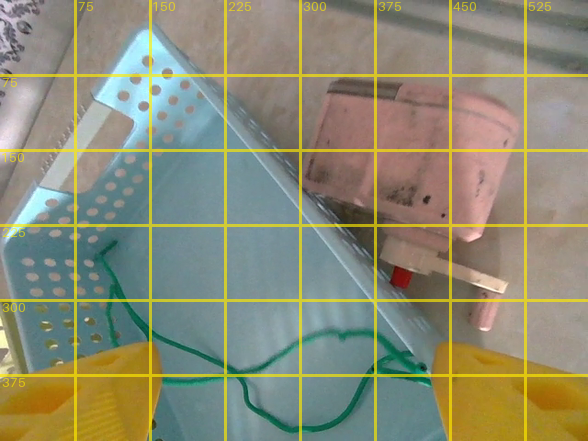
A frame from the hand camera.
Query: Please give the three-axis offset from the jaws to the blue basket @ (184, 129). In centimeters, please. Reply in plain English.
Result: You'd move 8.7cm left, 1.6cm up and 22.3cm forward.
